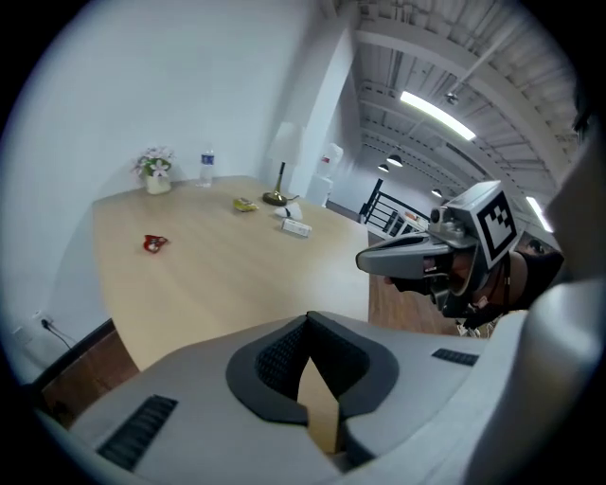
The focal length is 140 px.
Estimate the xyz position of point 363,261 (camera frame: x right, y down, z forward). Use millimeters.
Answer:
(63, 23, 147)

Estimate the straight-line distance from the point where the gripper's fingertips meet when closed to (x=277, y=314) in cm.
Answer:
15.9

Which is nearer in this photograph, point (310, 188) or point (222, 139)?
point (222, 139)

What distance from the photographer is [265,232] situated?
1.477 feet

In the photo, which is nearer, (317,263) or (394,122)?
(317,263)

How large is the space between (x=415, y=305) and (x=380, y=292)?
1.961ft

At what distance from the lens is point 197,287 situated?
0.714ft

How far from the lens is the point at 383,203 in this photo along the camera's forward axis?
3.298 m

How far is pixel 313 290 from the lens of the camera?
0.312m

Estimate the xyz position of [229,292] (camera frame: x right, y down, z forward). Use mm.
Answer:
(-139, 95, 238)

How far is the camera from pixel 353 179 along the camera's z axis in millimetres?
5078

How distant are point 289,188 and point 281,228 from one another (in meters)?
0.937

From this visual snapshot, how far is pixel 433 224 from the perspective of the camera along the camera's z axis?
15.3 centimetres

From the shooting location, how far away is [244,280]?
272 millimetres

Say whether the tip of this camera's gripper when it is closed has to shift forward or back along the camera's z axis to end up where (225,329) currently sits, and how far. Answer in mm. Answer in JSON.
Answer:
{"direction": "forward", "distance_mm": 72}

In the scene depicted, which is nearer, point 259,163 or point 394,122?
point 259,163

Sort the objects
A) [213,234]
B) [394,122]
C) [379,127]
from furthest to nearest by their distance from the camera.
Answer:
[379,127] → [394,122] → [213,234]

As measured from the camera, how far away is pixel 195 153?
58.7 centimetres

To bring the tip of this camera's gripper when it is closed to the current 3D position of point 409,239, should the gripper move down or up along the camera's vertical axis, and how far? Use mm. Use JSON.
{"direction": "up", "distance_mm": 56}

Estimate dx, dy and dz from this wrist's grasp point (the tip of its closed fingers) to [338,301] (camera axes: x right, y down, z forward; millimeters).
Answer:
(69, 85, 193)

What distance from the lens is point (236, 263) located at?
30.1 centimetres

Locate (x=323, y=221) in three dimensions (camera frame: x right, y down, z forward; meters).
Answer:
(0.094, -0.099, 0.704)

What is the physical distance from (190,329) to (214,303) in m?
0.058

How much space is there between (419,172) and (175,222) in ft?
21.811

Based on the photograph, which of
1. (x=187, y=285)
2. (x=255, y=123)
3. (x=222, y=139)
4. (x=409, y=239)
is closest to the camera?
(x=409, y=239)

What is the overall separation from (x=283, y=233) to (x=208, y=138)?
729 millimetres

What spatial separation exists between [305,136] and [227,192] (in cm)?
90.1
